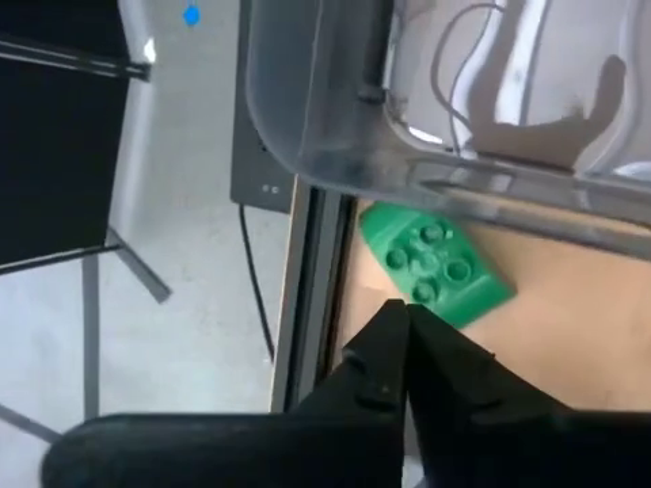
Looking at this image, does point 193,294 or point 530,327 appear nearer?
point 530,327

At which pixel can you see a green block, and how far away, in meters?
(437, 262), 0.152 meters

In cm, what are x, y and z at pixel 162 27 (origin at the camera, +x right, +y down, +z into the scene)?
(-42.2, -56.4, 118.9)

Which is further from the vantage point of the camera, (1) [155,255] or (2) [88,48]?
(1) [155,255]

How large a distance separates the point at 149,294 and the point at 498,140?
1.410 meters

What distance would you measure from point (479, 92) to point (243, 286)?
1160 millimetres

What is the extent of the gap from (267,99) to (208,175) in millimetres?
1183

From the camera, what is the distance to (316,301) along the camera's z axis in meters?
0.181

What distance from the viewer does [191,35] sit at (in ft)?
3.811

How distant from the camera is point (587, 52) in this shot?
0.138 metres

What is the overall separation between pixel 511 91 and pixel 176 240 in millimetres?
1275

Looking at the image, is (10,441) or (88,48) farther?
(10,441)

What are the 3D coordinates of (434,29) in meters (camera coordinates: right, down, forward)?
(0.040, -0.078, 0.157)

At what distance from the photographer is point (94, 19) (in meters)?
1.129

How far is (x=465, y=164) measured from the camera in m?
0.157

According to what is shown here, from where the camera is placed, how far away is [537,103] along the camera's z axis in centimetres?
14.7

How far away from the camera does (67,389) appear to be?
1.685 meters

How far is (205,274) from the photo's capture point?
4.301 ft
